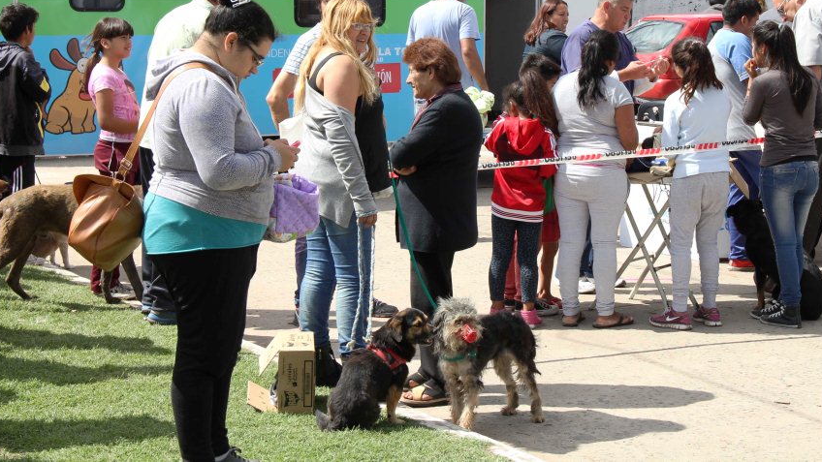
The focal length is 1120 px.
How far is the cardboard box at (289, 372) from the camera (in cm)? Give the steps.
Opposite edges: (283, 331), (283, 413)
True size ≈ 34.7 cm
Size in pixels = 413 − 331 = 82 px
Depth = focal length × true size ÷ size in pixels = 1120 × 34.7 ÷ 82 = 474.0 cm
